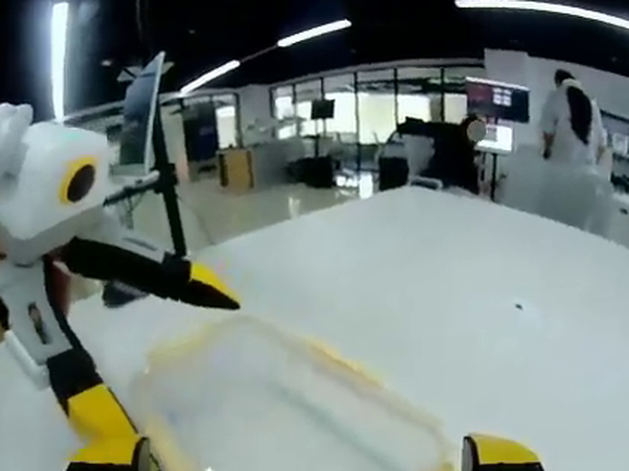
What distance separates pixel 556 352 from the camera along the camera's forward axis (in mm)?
248

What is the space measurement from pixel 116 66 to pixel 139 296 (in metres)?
5.500

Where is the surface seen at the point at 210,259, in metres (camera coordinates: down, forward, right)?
(0.038, 0.525, -0.180)

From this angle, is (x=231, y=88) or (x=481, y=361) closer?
(x=481, y=361)

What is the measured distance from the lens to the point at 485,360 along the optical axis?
0.256m

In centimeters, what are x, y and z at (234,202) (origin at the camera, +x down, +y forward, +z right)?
(-46.9, 422.1, -108.7)

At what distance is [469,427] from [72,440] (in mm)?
334

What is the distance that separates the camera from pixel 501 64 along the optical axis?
397.0 centimetres

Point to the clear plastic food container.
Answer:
(298, 444)

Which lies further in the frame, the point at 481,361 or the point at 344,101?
the point at 344,101

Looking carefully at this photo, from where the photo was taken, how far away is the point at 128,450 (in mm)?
69

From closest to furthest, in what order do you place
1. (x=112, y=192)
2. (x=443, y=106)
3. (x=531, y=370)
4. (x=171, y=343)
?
1. (x=531, y=370)
2. (x=171, y=343)
3. (x=112, y=192)
4. (x=443, y=106)

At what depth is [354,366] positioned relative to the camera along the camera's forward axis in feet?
0.871

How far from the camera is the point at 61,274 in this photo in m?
0.156

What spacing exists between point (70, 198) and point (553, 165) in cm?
266.2

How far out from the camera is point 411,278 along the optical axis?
1.391ft

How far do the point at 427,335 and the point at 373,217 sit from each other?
0.436 m

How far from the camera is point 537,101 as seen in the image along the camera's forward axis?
374.0 cm

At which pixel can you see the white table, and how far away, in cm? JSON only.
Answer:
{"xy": [567, 326], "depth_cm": 28.9}
